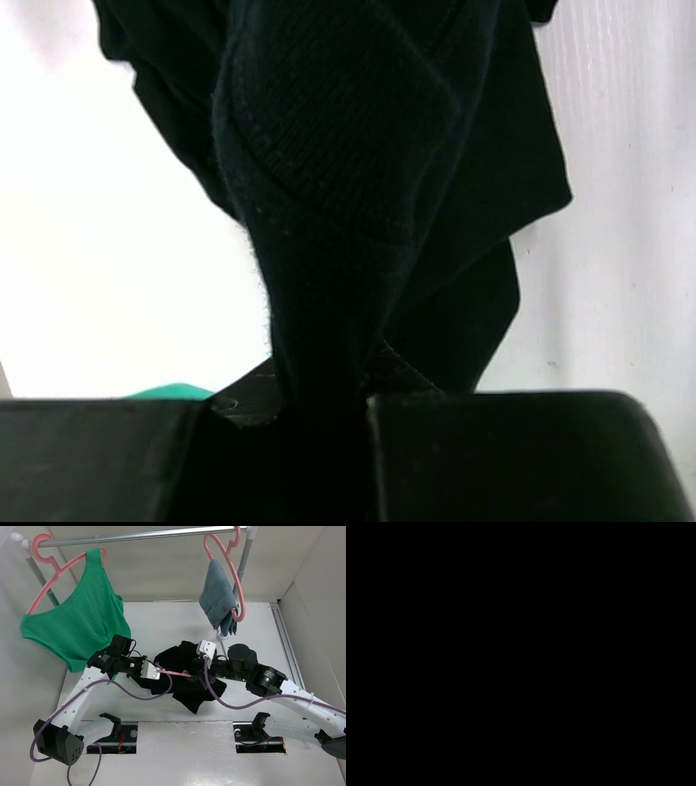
For the log: distance between point [46, 117] and point [661, 34]? [mm] Number only.
Answer: 450
How far are point [561, 99] and point [119, 326] from each other? [mm] Number only.
Answer: 401
Say which is nearer to the lens: point [609, 53] or point [100, 303].
Answer: point [609, 53]
